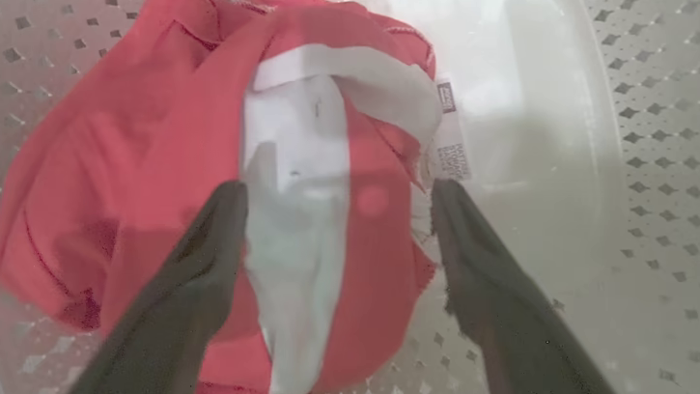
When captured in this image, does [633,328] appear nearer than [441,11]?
Yes

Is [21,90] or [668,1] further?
[21,90]

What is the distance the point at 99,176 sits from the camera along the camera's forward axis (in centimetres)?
18.1

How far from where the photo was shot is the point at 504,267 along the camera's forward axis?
81 millimetres

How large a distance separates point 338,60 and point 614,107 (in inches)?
5.61

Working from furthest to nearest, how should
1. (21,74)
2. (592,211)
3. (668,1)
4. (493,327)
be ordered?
(592,211) > (21,74) > (668,1) > (493,327)

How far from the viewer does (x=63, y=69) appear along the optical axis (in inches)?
7.89

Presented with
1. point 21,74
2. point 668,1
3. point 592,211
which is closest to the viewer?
point 668,1

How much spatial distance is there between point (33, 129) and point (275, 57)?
0.12 metres

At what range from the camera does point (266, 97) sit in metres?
0.15

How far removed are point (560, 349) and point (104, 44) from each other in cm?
21.8

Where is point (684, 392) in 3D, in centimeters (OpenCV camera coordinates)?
(11.9, 7.0, 17.4)

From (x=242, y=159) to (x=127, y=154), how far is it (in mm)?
57

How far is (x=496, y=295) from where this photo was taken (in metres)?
0.08

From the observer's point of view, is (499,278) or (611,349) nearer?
(499,278)

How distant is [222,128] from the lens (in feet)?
0.49

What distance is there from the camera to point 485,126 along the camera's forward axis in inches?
10.63

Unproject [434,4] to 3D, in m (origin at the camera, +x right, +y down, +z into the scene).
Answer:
(0.046, -0.106, 0.252)

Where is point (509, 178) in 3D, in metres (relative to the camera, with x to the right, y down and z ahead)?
(0.090, -0.011, 0.269)

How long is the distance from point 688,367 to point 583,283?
78mm

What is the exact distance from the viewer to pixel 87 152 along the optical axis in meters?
0.18

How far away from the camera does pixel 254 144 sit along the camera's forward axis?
0.15m

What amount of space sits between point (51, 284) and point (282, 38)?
126 mm
